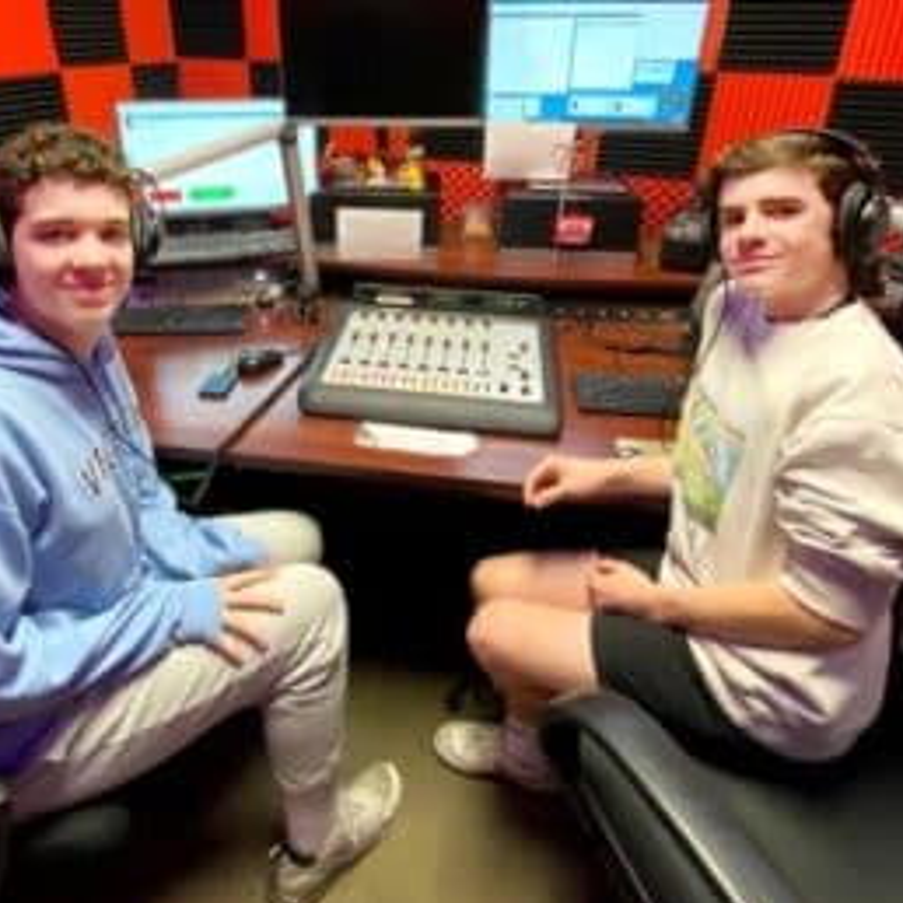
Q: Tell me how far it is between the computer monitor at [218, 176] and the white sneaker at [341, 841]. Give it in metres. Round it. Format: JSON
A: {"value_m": 1.3}
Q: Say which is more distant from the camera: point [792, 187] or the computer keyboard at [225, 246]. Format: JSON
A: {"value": "computer keyboard at [225, 246]"}
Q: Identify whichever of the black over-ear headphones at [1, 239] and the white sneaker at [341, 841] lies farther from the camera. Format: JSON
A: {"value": "white sneaker"}
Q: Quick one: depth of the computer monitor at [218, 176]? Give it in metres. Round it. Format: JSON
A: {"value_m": 2.0}
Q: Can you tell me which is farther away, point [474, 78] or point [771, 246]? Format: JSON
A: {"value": "point [474, 78]"}
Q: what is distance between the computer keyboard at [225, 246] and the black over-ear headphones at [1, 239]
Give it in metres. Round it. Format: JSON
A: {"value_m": 0.9}
